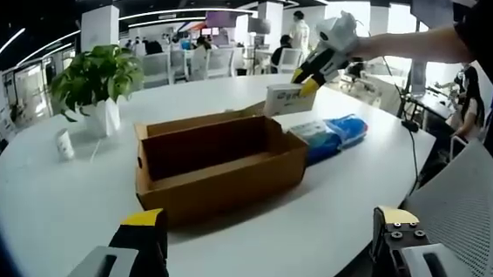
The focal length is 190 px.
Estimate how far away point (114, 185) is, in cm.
28.8
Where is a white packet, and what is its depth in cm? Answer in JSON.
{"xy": [289, 97], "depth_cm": 37.7}
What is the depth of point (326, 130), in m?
0.434
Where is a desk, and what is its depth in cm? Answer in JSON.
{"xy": [269, 252], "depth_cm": 22.7}
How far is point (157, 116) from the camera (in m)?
0.603
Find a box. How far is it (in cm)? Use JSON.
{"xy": [218, 163], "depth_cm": 40.2}
